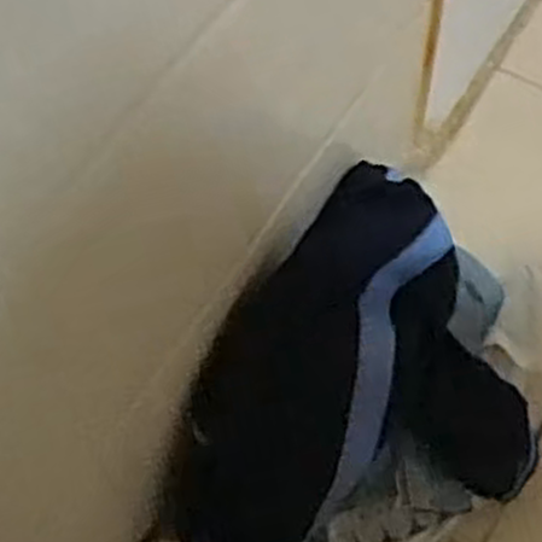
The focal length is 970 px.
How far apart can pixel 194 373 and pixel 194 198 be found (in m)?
0.223

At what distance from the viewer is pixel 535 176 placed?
134.1 centimetres

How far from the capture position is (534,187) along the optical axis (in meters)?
1.341

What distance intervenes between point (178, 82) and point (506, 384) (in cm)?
57.1

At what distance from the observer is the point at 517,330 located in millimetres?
1029

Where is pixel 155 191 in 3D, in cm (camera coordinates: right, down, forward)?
(-8.4, -5.8, 70.3)

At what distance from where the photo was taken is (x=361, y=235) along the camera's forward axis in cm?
93.4

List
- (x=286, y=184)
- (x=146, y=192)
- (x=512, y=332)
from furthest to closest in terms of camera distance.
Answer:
(x=512, y=332), (x=286, y=184), (x=146, y=192)

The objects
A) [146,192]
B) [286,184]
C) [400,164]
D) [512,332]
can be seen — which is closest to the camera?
[146,192]

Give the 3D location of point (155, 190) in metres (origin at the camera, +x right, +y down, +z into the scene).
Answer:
(-0.084, -0.059, 0.701)

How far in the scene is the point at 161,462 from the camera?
930 mm

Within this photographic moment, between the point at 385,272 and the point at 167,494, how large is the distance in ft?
0.985

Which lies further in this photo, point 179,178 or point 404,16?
point 404,16

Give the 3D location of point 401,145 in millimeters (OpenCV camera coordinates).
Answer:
(162, -156, 1194)

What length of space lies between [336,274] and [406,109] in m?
0.301

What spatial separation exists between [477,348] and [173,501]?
343 millimetres

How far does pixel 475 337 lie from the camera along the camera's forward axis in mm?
1007

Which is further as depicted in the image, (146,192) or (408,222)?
(408,222)

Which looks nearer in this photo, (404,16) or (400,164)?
(404,16)

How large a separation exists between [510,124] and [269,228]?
55.1 cm

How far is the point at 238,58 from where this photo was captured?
70.3cm

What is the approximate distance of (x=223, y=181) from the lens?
0.795m

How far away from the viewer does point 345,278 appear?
0.926m
